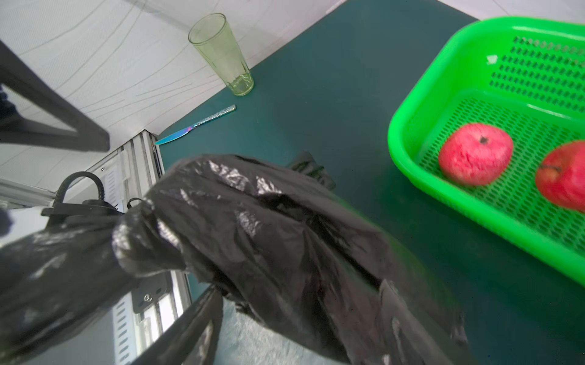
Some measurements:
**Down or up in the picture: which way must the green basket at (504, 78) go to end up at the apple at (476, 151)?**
Down.

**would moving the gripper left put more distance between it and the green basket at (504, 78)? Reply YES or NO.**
YES.

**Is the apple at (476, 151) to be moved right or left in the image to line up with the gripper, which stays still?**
Left.

